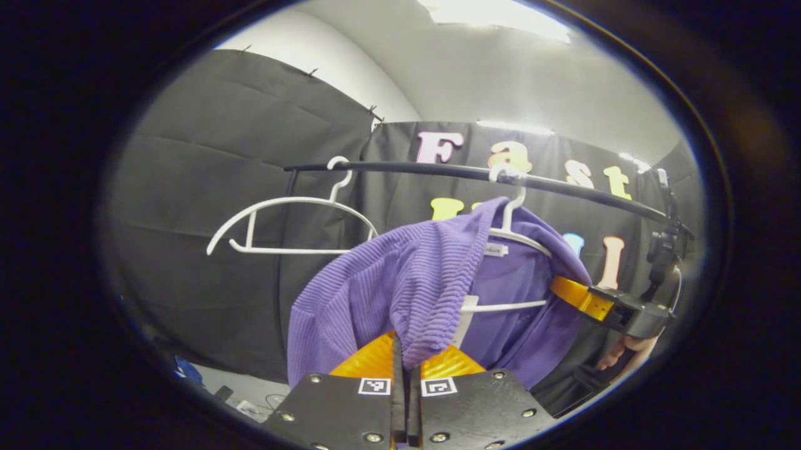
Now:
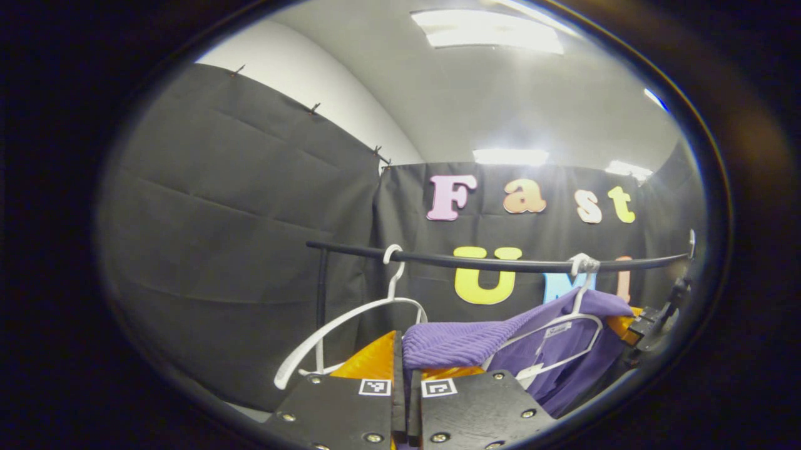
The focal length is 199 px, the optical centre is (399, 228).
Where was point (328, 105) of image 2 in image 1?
[328, 71]
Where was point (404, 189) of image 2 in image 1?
[392, 143]
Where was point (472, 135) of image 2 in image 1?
[476, 104]
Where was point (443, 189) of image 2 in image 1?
[429, 143]
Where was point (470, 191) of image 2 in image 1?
[455, 147]
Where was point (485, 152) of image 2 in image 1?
[490, 122]
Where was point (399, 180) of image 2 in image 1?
[389, 135]
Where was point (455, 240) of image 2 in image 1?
[434, 191]
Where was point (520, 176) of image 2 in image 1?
[509, 139]
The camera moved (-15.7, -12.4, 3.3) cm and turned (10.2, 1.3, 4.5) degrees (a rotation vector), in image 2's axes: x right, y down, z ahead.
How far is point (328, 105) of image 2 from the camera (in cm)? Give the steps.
Match in image 1: (328, 71)
Lens distortion: too large to triangulate
Depth ≈ 132.2 cm
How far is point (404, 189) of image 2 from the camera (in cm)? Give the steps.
Match in image 1: (392, 143)
Lens distortion: too large to triangulate
Depth ≈ 132.5 cm
